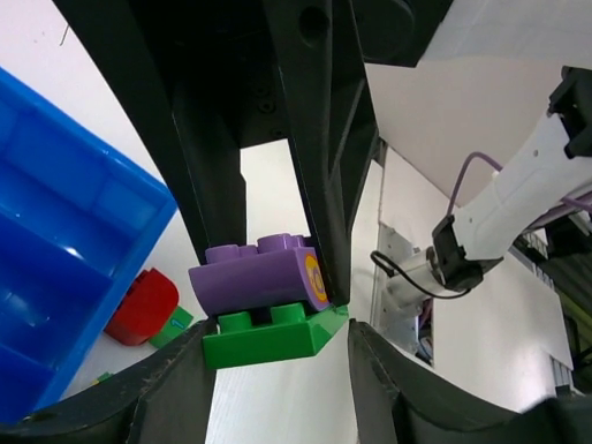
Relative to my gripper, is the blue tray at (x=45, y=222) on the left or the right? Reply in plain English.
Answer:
With the gripper as reference, the blue tray at (x=45, y=222) sits to the left.
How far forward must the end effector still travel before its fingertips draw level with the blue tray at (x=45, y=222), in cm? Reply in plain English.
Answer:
The forward offset of the blue tray at (x=45, y=222) from the gripper's fingertips along the tool axis is 20.9 centimeters.
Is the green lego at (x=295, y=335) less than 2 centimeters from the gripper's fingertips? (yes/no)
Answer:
no
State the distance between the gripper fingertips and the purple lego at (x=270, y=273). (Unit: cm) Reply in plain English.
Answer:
Distance from the claw tips to the purple lego at (x=270, y=273) is estimated at 3.3 centimeters.
